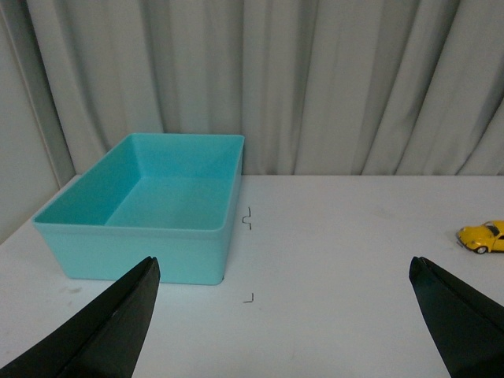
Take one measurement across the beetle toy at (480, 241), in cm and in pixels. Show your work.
Physical span ≈ 4.2 cm
Opposite edges: (480, 225), (481, 253)
Span in pixels = √((481 − 480)² + (253 − 225)²) = 28 px
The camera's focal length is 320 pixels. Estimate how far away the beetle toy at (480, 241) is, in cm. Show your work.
Distance = focal length × physical span ÷ span in pixels = 320 × 4.2 ÷ 28 = 48.0 cm
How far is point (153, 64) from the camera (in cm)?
54.7
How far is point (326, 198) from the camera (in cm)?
63.6
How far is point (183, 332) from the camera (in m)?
0.368
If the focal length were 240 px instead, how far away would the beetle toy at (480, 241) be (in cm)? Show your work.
Distance = focal length × physical span ÷ span in pixels = 240 × 4.2 ÷ 28 = 36.0 cm
